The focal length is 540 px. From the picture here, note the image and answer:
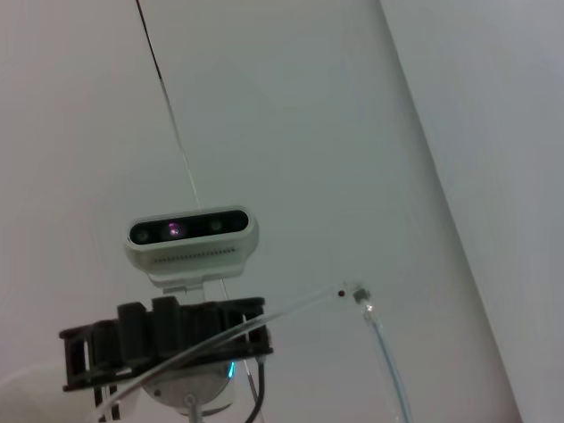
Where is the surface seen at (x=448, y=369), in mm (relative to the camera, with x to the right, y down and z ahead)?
(252, 240, 820)

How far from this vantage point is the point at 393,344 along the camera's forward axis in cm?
81.2

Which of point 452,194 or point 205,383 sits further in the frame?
point 452,194

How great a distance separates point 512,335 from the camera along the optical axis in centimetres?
76.4

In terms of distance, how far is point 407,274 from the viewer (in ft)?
2.70

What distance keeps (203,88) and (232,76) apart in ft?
0.15

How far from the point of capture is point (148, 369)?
335mm

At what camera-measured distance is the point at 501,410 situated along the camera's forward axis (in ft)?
2.71

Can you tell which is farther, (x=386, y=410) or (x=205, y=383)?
(x=386, y=410)

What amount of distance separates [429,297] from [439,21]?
15.61 inches

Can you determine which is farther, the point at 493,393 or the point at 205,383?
the point at 493,393

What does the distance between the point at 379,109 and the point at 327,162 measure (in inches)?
4.67

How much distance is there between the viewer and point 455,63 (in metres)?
0.69

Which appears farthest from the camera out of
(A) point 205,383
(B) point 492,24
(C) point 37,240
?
(C) point 37,240

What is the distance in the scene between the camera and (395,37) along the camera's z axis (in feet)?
2.71

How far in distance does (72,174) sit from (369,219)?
0.43 m

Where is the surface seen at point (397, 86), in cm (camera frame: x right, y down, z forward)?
(17.9, -19.4, 83.8)

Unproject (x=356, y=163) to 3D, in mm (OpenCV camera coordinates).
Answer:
(113, -73, 820)

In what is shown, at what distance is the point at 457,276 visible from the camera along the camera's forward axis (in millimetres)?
833

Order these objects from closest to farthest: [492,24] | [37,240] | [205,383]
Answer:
[205,383] → [492,24] → [37,240]

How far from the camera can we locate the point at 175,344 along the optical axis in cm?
33.0

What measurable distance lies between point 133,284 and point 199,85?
0.981 feet

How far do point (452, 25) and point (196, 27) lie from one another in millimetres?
358
